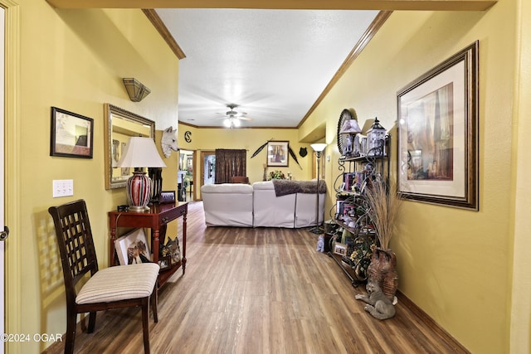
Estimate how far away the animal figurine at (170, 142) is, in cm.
293.2
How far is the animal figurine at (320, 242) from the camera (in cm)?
354.1
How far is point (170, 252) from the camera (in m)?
2.55
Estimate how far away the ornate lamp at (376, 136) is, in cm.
229.9
